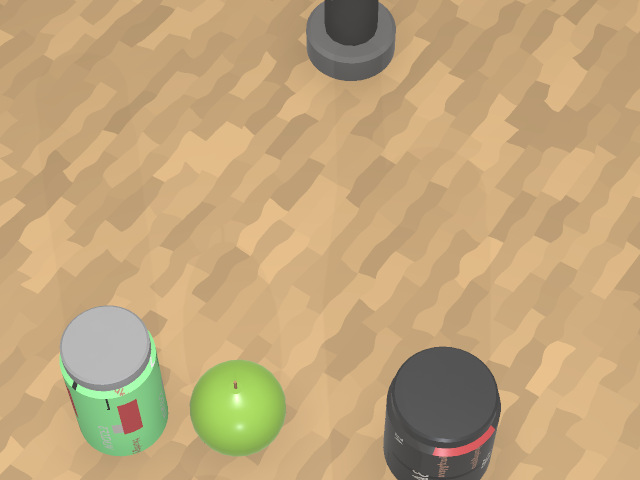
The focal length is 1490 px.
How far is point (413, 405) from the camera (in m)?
1.138
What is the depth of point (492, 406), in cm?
113.7
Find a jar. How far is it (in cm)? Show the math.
Pixel: (114, 380)
Opposite edges: (68, 392), (159, 369)
Apparent span = sqrt((159 - 68)^2 + (392 - 369)^2) = 94 px
True span: about 7.2 cm
Depth = focal length * true span / apparent span = 1490 * 7.2 / 94 = 114.1 cm
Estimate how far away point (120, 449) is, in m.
1.214
